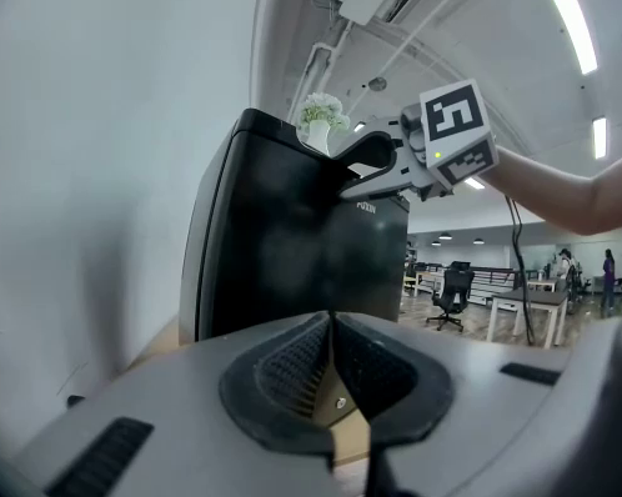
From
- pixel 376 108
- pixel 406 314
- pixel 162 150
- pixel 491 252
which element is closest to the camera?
pixel 162 150

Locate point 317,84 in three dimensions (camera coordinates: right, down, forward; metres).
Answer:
(0.036, -1.734, 1.550)

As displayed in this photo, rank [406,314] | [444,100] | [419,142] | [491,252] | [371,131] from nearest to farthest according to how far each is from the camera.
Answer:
[444,100] < [419,142] < [371,131] < [406,314] < [491,252]

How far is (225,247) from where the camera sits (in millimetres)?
179

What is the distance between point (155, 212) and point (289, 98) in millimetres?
3247

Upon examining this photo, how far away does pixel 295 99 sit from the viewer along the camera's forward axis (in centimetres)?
184.4

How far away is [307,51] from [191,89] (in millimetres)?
2455

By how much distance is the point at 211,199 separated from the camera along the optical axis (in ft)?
0.661

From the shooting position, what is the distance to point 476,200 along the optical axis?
13.221ft

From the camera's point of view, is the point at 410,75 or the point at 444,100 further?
the point at 410,75

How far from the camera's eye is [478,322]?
2857 mm

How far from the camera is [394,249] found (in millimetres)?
370

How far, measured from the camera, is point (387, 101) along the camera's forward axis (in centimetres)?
238.5

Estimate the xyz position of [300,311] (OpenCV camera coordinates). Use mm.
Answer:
(-14, 79, 236)

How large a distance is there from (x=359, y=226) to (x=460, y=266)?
3.270 m

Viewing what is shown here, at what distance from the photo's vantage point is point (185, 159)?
0.547m

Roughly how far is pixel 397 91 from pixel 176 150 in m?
3.214

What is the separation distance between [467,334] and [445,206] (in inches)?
142.34

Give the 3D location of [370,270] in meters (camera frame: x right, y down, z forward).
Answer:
(0.102, 0.040, 0.320)

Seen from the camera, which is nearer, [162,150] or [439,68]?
[162,150]

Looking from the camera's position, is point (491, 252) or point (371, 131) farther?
point (491, 252)

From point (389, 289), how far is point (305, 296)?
0.703 ft

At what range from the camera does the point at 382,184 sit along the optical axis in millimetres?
200
